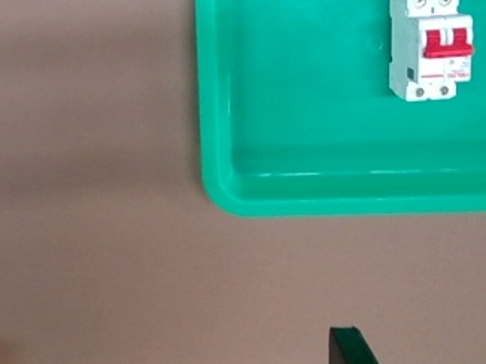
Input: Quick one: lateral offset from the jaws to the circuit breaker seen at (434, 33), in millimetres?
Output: Right by 170 mm
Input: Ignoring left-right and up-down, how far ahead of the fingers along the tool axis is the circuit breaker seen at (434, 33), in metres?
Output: Roughly 0.228 m
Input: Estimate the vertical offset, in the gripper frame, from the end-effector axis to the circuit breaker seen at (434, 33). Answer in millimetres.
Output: Up by 97 mm
